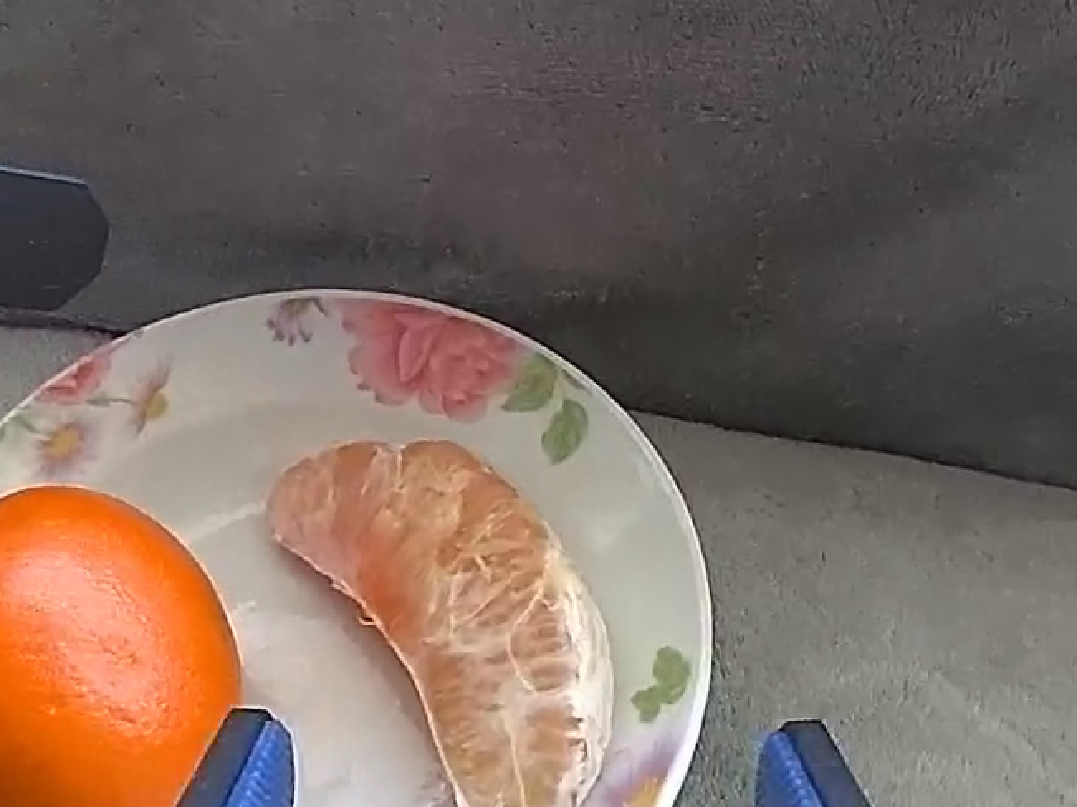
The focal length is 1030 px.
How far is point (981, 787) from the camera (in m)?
0.196
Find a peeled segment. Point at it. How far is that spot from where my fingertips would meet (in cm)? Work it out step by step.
Where the fingertips would meet: pixel (522, 758), depth ≈ 12.9 cm
Peeled segment: pixel (422, 534), depth ≈ 19.9 cm
Ahead = object depth - fingertip depth = 19.9 - 12.9 = 7.0 cm
Right of the fingertips ≈ -1.9 cm
Down from the fingertips ≈ -2.5 cm
Straight-line distance = √(ahead² + right² + down²) = √(7.0² + (-1.9)² + (-2.5)²) = 7.7 cm
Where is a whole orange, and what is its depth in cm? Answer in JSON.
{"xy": [73, 639], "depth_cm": 15.8}
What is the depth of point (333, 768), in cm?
20.2
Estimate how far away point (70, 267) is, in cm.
12.9
